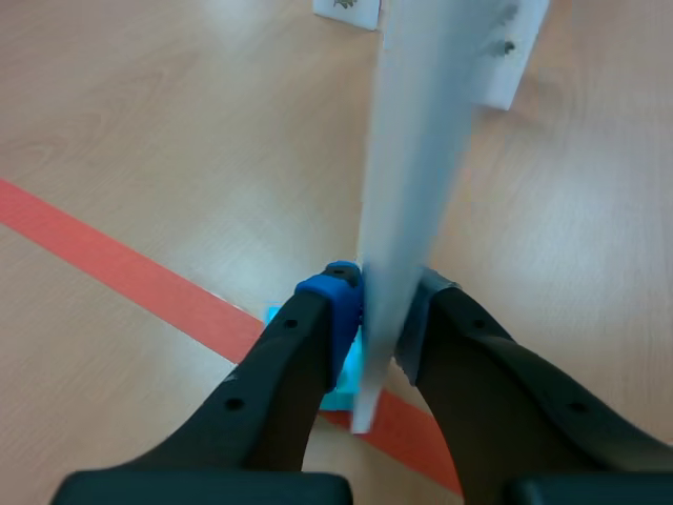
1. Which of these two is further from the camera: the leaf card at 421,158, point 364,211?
Point 364,211 is the farther one.
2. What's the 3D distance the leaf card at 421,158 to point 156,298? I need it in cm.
The distance is about 14.6 cm.
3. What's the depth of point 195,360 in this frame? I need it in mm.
Maybe 159 mm.
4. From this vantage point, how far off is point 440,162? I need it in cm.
Somewhere near 6.5 cm.
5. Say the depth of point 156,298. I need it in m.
Its depth is about 0.175 m.
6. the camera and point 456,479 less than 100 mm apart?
no
